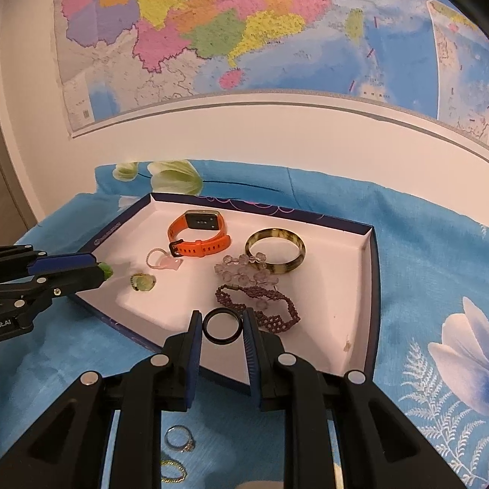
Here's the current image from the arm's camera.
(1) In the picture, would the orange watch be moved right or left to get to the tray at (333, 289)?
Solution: right
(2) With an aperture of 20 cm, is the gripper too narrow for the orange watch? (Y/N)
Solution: N
